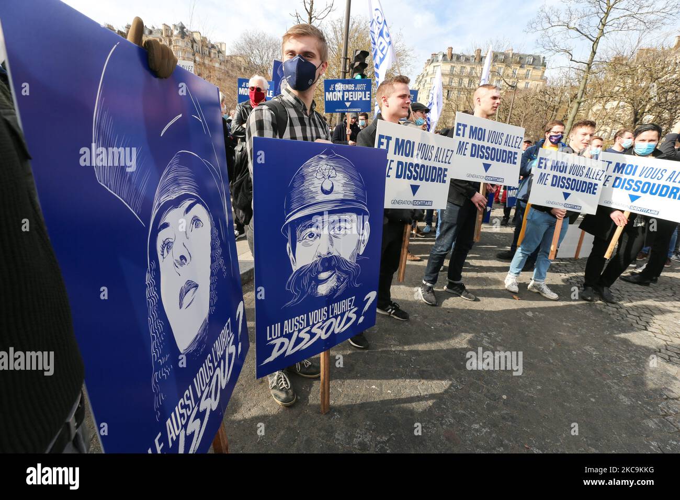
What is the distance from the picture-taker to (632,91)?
1331 centimetres

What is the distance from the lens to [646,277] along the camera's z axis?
505 centimetres

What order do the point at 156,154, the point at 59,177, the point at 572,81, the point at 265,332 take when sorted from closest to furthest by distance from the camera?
1. the point at 59,177
2. the point at 156,154
3. the point at 265,332
4. the point at 572,81

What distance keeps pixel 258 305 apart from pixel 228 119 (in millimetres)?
6865

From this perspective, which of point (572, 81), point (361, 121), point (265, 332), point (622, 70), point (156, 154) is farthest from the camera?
point (572, 81)

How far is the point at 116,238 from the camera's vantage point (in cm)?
86

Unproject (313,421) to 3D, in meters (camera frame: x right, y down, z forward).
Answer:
(-0.18, 1.17, 2.12)

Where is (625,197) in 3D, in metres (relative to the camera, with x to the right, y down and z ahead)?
(3.85, -0.71, 4.17)

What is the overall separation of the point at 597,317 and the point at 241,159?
14.9ft

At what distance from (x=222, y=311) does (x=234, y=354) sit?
28 centimetres

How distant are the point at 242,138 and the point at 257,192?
349 cm

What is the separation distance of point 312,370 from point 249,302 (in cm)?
132

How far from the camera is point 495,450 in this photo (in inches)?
79.0

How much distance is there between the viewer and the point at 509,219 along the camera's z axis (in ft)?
30.7

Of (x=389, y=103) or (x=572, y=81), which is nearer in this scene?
(x=389, y=103)

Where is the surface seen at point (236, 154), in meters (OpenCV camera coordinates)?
(-0.89, -0.82, 2.65)

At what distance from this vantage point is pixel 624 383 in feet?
9.04

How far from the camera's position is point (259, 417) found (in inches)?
83.6

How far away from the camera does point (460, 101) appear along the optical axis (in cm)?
4041

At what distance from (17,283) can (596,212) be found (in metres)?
5.65

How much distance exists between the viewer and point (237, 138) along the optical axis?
455 cm

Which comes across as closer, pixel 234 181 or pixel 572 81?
pixel 234 181

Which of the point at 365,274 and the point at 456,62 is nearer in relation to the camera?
the point at 365,274
